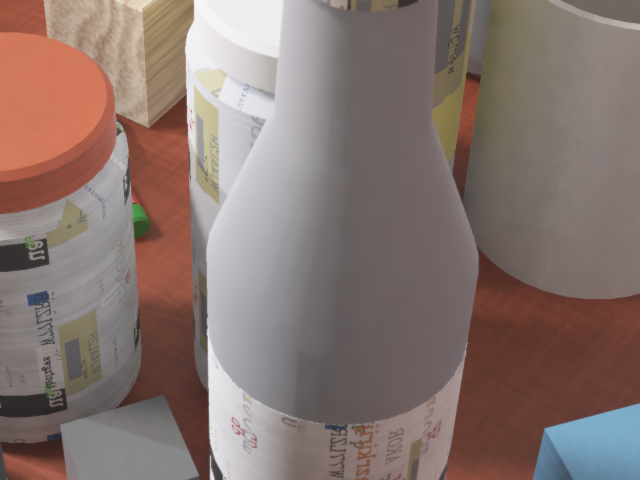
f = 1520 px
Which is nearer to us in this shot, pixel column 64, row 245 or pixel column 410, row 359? pixel column 410, row 359
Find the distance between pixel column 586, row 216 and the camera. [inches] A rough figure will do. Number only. 19
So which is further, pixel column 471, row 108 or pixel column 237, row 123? pixel column 471, row 108
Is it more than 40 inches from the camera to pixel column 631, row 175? no
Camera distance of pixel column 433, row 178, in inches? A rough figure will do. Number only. 12
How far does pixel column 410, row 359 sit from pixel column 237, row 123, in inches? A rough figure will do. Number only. 4
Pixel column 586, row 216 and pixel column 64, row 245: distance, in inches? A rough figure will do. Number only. 7
